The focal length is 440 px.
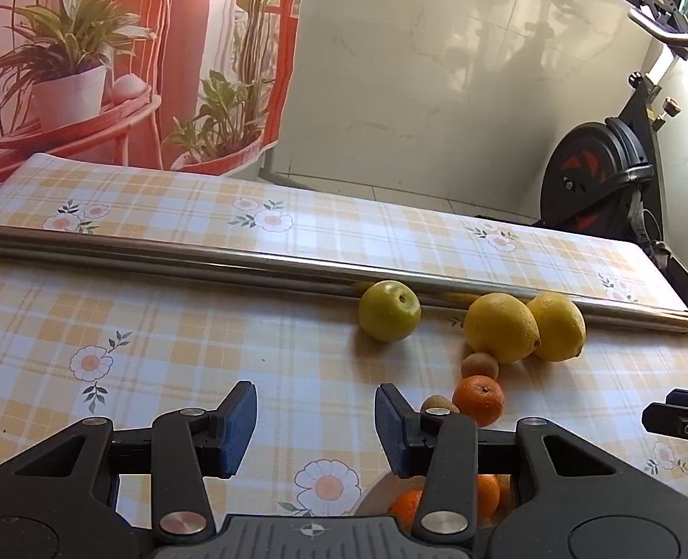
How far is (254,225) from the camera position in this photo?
42.9cm

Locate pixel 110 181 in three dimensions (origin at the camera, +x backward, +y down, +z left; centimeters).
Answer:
(-43.6, -11.1, 25.8)

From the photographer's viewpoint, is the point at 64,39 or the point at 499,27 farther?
the point at 499,27

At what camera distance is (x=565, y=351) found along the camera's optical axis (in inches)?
13.66

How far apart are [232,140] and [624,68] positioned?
1476mm

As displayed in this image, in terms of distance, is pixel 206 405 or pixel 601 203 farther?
pixel 601 203

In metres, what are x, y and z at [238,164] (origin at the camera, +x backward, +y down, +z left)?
(-1.082, -0.293, 0.266)

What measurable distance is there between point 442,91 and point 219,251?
125.7 cm

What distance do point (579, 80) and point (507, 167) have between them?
1.500 ft

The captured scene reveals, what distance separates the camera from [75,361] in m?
0.26

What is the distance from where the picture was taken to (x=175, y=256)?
0.33 m

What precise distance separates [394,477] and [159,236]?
0.29 metres

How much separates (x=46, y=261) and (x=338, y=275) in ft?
0.82

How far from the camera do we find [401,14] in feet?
3.88

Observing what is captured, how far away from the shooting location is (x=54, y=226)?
1.176ft

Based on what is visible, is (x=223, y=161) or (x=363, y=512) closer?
(x=363, y=512)

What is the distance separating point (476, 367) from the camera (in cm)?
32.0

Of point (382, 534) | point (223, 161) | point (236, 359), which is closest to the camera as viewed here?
point (382, 534)

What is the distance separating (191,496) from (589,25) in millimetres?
1759

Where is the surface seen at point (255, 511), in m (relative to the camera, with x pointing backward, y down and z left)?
(-0.223, 0.131, 0.048)

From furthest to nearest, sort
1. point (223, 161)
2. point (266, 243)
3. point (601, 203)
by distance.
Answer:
point (601, 203)
point (223, 161)
point (266, 243)

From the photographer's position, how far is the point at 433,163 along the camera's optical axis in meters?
1.53

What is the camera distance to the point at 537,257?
50.8 centimetres
